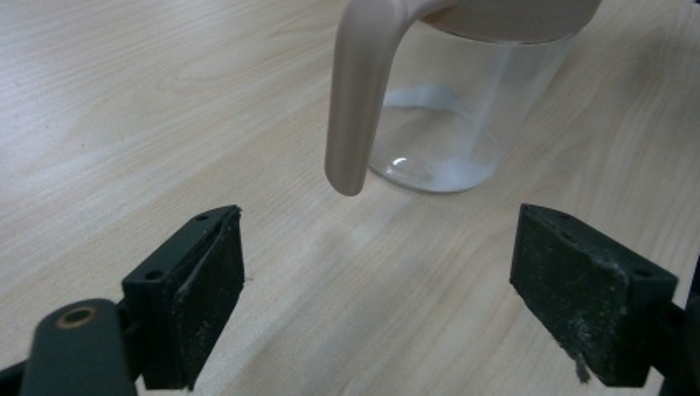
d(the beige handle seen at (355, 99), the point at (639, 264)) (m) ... 0.08
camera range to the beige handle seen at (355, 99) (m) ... 0.11
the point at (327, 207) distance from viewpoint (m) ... 0.16
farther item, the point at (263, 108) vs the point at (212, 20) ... point at (212, 20)
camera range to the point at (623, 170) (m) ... 0.19
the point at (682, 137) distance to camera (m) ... 0.21
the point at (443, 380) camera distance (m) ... 0.12
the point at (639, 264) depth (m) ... 0.06
